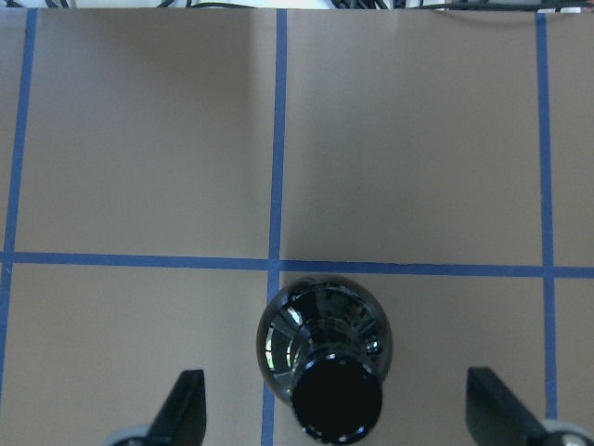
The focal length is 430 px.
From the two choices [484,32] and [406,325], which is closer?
[406,325]

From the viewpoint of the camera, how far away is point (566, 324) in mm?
370

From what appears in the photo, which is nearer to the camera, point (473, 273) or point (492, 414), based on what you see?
point (492, 414)

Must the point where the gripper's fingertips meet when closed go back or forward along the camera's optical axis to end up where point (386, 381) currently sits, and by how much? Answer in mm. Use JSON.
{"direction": "forward", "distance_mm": 208}

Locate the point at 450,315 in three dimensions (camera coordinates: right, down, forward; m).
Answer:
(0.130, 0.081, 0.373)

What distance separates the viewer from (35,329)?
37.7 centimetres

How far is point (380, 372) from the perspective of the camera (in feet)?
0.70

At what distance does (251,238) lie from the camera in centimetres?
38.2

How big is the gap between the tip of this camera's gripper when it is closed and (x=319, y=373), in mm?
36

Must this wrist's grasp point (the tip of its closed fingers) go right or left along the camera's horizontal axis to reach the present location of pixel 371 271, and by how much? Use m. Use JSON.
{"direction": "right", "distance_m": 0.050}

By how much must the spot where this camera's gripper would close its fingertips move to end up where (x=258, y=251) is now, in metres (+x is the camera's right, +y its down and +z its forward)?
(-0.050, -0.033, 0.220)

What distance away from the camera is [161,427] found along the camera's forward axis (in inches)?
4.39

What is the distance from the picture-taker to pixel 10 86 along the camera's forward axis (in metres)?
0.40

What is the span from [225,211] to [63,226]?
0.482ft

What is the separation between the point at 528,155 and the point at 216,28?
309 mm

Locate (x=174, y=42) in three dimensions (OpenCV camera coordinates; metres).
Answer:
(-0.119, -0.168, 0.402)

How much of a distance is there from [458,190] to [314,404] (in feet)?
0.99

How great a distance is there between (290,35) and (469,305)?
293 millimetres

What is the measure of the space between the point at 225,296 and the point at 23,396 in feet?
0.64

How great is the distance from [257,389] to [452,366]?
169mm

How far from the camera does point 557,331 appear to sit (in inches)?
14.57

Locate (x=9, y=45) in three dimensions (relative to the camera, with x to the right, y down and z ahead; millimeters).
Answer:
(-276, -168, 404)

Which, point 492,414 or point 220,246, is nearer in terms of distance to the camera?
point 492,414

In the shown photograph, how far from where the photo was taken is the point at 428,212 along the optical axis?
1.255ft

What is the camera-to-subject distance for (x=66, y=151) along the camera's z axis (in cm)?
39.3
